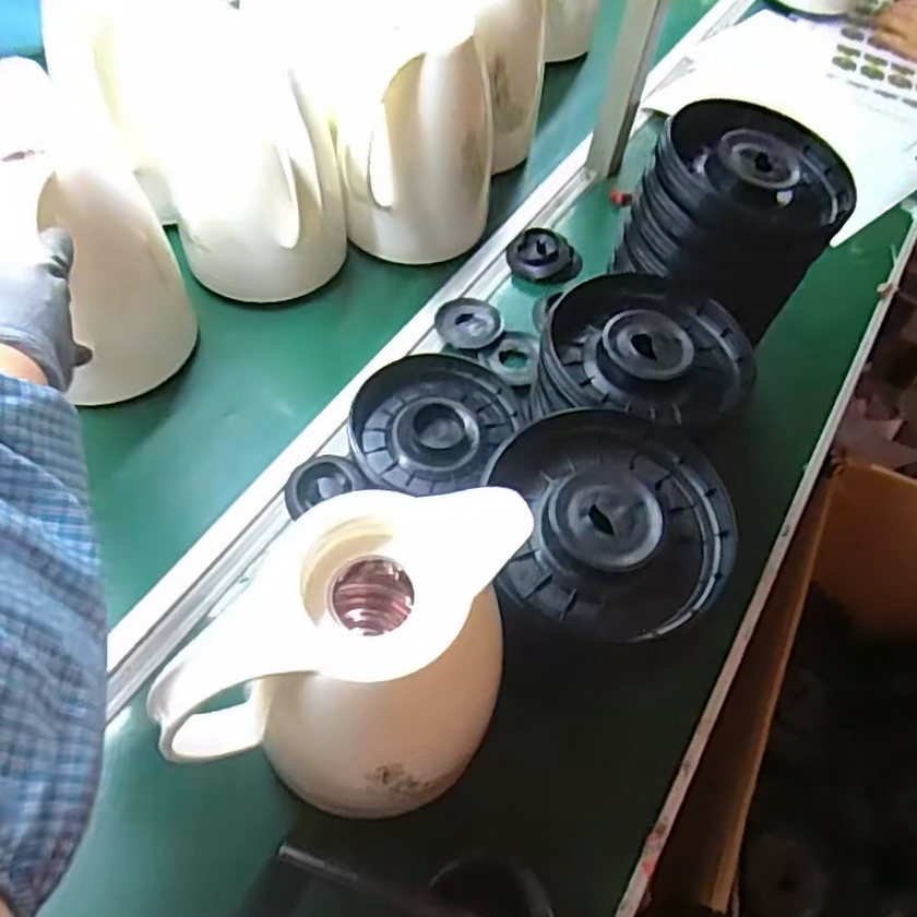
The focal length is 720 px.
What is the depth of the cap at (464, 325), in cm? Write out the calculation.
Edge pixels: (434, 325), (503, 325)
True size ≈ 6.3 cm
Size in the image = 503 − 434 = 69 px
Depth = focal length × true size ÷ size in the image = 720 × 6.3 ÷ 69 = 65.7 cm
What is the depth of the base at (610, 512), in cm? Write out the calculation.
Edge pixels: (484, 484), (724, 484)
True size ≈ 13.8 cm
Size in the image = 724 − 484 = 240 px
Depth = focal length × true size ÷ size in the image = 720 × 13.8 ÷ 240 = 41.4 cm
